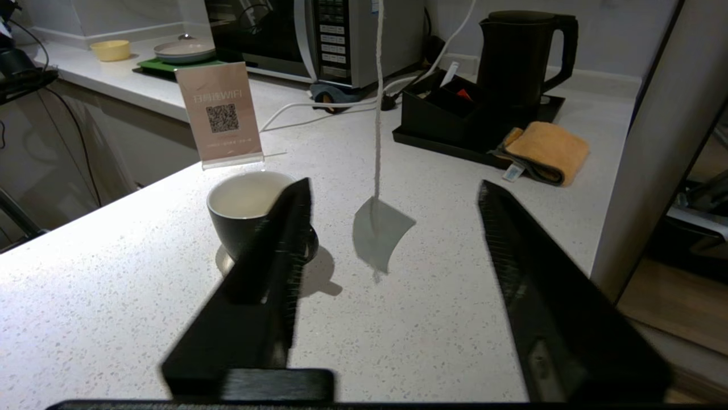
Operator: Which would the camera see as farther away: the microwave at (319, 34) or point (219, 111)?
Robot: the microwave at (319, 34)
Operator: Find the distance between point (673, 277) and the camera. In cm, please.
Robot: around 148.6 cm
Operator: Looking at this photo, is the black tray at (455, 122) or point (394, 391) farther from where the picture was taken?
Robot: the black tray at (455, 122)
Operator: Estimate the camera's range to the orange cloth at (546, 151). In cm, please.
Robot: around 57.4 cm
Operator: Estimate the camera's range to the QR sign at (220, 115). In cm, please.
Robot: around 57.6 cm
Operator: Could you check if point (393, 42) is closer to the camera than 60 cm? Write 1 for yes and 0 for no.
Robot: 0
